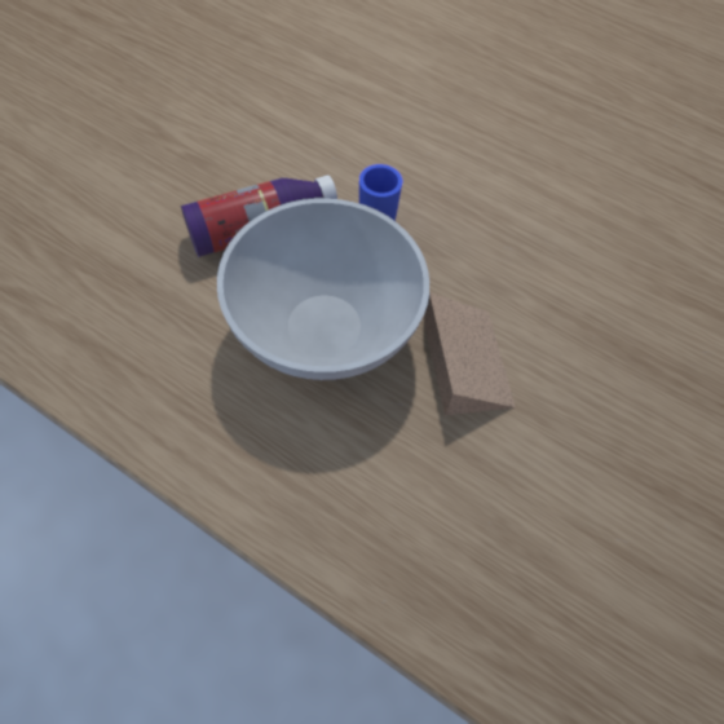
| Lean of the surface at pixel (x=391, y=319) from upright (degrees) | 42 |
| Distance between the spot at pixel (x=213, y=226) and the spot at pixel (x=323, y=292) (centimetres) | 11.5 |
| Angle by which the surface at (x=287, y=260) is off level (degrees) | 50 |
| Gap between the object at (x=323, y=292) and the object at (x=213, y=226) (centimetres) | 3.2 |
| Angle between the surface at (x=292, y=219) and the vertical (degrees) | 14 |
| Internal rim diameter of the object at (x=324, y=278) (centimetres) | 16.1 |
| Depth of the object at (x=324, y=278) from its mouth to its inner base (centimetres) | 7.1 |
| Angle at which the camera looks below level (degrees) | 61 |
